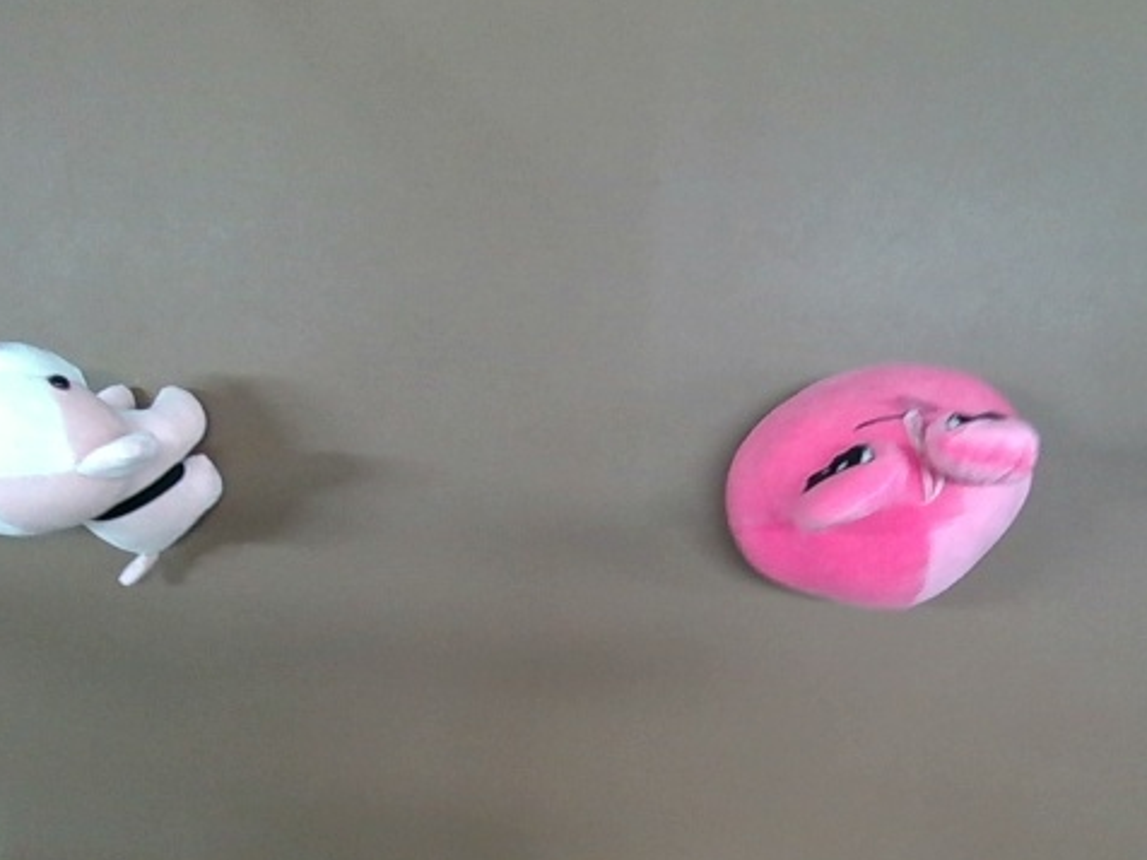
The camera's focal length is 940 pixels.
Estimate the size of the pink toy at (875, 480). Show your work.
Actual size ~ 17.7 cm
Edge pixels: (739, 449), (1016, 513)
Apparent size = sqrt((1016 - 739)**2 + (513 - 449)**2) = 284 px
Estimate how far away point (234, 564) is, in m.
0.707
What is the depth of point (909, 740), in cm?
69.5
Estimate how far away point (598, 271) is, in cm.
64.2
